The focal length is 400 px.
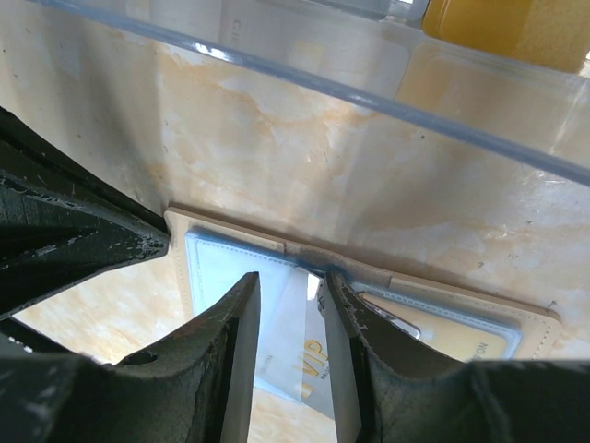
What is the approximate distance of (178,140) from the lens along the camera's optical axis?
0.157 m

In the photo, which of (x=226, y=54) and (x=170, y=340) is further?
(x=226, y=54)

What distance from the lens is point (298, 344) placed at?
0.615 ft

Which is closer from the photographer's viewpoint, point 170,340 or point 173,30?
point 170,340

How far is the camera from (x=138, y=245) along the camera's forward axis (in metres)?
0.171

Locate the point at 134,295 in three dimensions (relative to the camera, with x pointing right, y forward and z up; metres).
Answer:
(-0.094, 0.233, -0.043)

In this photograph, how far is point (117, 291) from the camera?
9.38 inches

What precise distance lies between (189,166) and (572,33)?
0.130m

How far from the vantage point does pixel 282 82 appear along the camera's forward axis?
0.127m

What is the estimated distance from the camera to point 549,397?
0.102 ft

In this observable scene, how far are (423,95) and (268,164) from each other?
59mm

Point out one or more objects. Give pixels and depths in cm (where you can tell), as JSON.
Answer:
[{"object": "yellow credit card", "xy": [446, 337], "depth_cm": 15.3}, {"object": "clear plastic box", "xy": [428, 120]}, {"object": "silvery credit card marked VIP", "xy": [294, 332], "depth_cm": 18.3}]

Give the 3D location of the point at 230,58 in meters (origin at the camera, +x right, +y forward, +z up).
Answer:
(-0.021, 0.130, 0.053)

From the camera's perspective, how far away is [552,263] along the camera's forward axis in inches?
4.83

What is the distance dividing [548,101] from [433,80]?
0.029m

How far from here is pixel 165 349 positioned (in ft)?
0.259

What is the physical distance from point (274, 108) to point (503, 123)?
7.0cm

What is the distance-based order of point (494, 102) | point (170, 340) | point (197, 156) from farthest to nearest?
point (197, 156) → point (494, 102) → point (170, 340)
